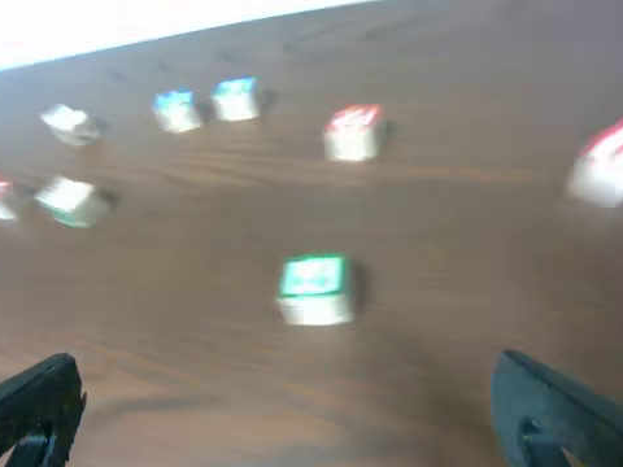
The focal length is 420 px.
With y measured downward from the top of the image, whose center has the lower y number, the blue-faced cube at (174, 104) or the green-faced cube at (70, 199)?
the blue-faced cube
Which side of the photo is the blue-faced cube at (174, 104) not on, right or left?
right
Sliding the green-faced cube at (70, 199) straight sideways in the image until it meets the blue-faced cube at (174, 104), which direction would it travel: right or left?
right
Splitting the photo into two halves along a vertical line through the gripper, is the green-faced cube at (70, 199) found in the right or left part?
left
